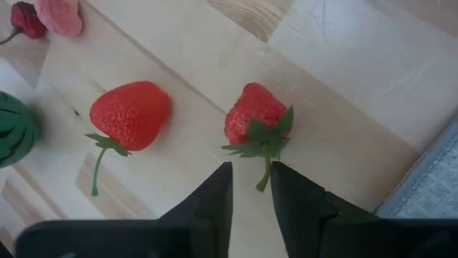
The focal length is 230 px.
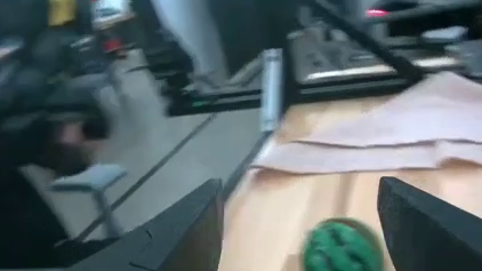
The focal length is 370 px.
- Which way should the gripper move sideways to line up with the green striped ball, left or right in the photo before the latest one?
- Left.
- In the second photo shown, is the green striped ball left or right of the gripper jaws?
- Right.
